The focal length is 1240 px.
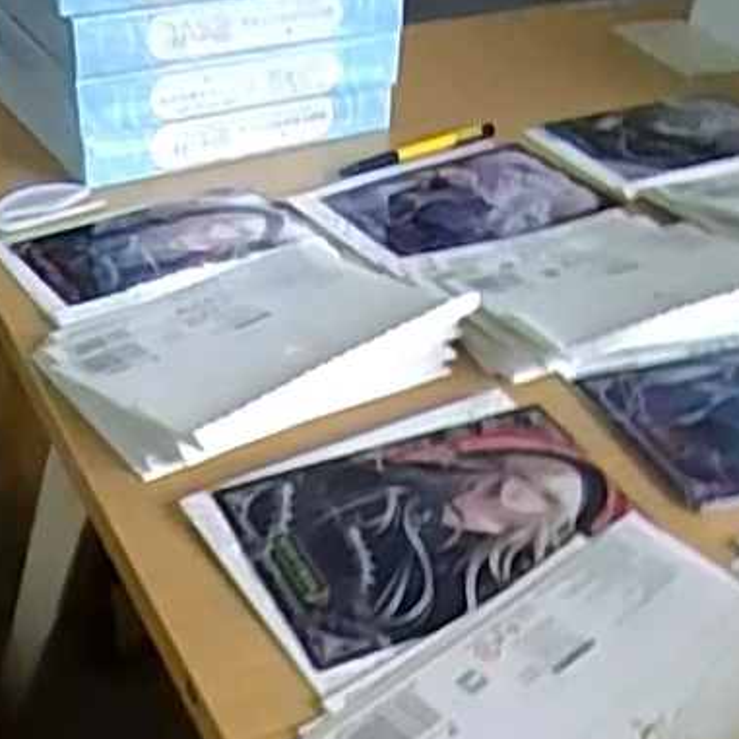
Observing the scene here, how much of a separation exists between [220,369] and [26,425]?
3.150 ft

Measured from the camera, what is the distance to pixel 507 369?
2.112 ft

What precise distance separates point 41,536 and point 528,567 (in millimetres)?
558

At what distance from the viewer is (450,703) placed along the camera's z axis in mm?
454

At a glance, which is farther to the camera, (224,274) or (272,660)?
(224,274)

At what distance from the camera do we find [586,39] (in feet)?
3.492

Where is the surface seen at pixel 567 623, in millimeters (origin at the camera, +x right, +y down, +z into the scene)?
(76, 98, 488)

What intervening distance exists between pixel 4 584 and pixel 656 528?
1.157 meters

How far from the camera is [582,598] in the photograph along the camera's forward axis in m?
0.501

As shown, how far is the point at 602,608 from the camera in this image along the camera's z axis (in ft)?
1.623

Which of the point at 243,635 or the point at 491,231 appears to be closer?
the point at 243,635

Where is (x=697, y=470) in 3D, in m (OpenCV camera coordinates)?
(0.152, 0.047, 0.586)

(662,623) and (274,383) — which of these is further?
(274,383)

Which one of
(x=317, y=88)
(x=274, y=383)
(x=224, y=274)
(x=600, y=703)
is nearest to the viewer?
(x=600, y=703)

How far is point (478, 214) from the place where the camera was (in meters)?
0.808

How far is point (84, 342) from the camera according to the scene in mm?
635

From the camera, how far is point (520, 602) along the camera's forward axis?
500mm

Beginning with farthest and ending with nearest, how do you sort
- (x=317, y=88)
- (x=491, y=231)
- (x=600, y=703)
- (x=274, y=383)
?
(x=317, y=88) → (x=491, y=231) → (x=274, y=383) → (x=600, y=703)

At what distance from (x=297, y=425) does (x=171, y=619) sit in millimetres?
142

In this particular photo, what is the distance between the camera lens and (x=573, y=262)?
0.731 m

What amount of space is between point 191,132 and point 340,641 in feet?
1.499

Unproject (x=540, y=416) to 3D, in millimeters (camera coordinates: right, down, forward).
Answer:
(83, 22, 608)

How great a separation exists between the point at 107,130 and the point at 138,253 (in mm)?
121
